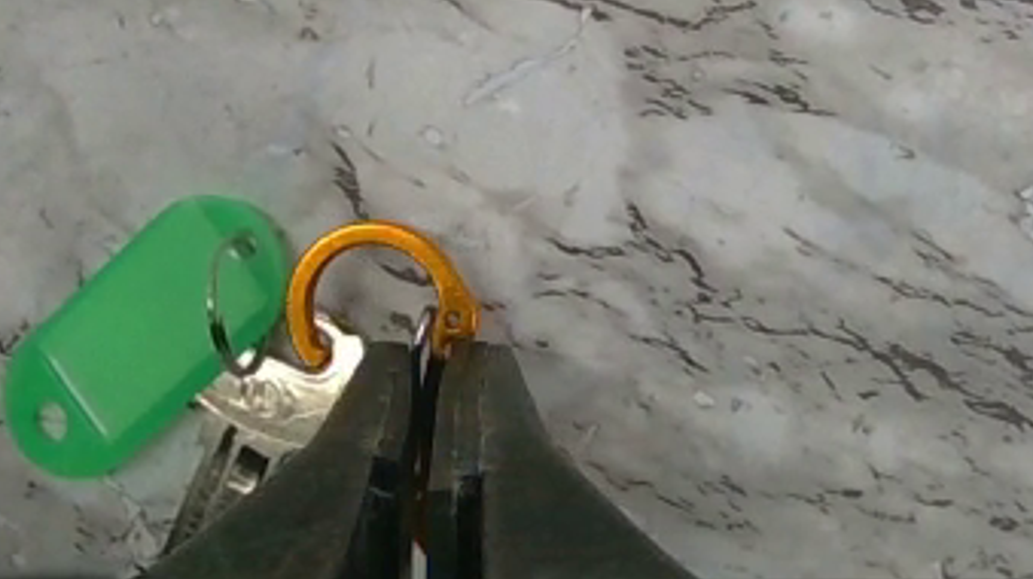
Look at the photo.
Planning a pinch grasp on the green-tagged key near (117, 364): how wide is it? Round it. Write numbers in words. two centimetres
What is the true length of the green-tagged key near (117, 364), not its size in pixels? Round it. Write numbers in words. five centimetres
